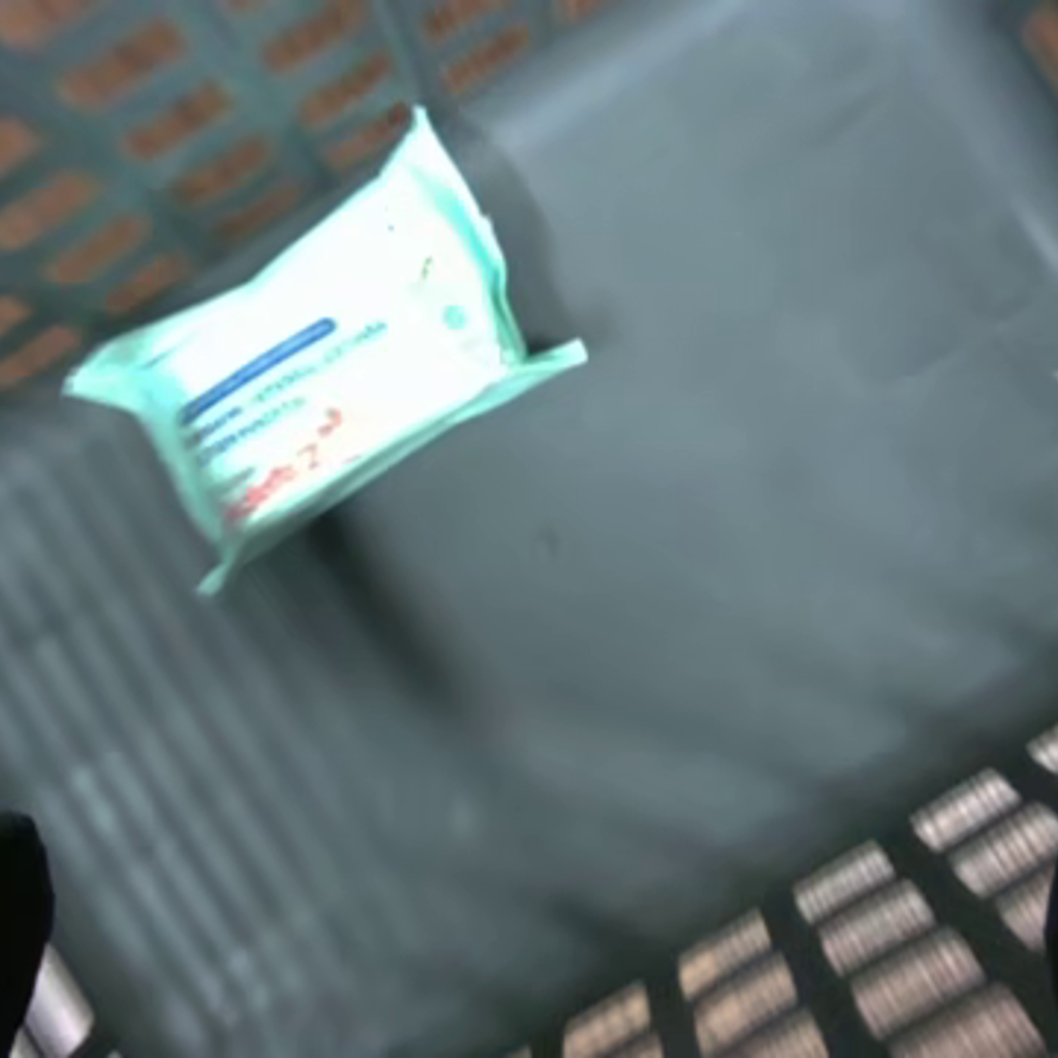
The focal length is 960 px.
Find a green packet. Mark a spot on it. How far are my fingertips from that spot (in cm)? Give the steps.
Where the fingertips would meet: at (522, 869), depth ≈ 9.5 cm
Green packet: at (310, 377), depth ≈ 24.7 cm
Forward = object depth - fingertip depth = 24.7 - 9.5 = 15.2 cm
Right of the fingertips ≈ -5.7 cm
Down from the fingertips ≈ -7.4 cm
Distance = √(forward² + right² + down²) = √(15.2² + (-5.7)² + (-7.4)²) = 17.8 cm
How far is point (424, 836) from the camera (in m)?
0.278
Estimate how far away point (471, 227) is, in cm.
25.2
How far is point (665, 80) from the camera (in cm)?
27.3
